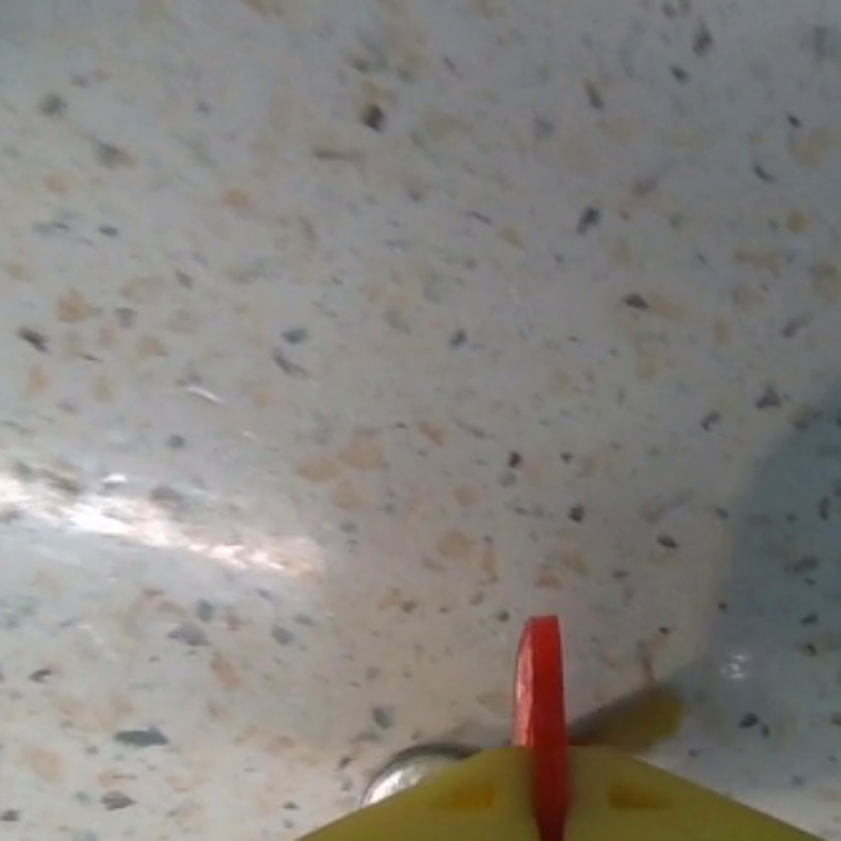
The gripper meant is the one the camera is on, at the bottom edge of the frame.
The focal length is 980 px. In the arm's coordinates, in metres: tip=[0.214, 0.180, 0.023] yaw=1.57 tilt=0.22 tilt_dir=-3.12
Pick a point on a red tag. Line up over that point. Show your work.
Red tag: pixel (539, 704)
Spot straight below the gripper: (556, 723)
Gap right in the image ~ -0.001 m
Gap up in the image ~ 0.009 m
Image right, in the arm's axes = (cos(yaw), sin(yaw)) = (cos(1.57), sin(1.57)) = (0.001, 1.000)
Image up, in the arm's axes = (-sin(yaw), cos(yaw)) = (-1.000, 0.001)
Move = gap right * image right + gap up * image up = -0.001 * (0.001, 1.000) + 0.009 * (-1.000, 0.001) = (-0.009, -0.001) m
Target = tip + move = (0.214, 0.180) + (-0.009, -0.001) = (0.205, 0.179) m
Length of the move = sqrt((-0.009)**2 + (-0.001)**2) = 0.009 m
Lined up already (within 0.02 m)? 0.009 < 0.02, so yes
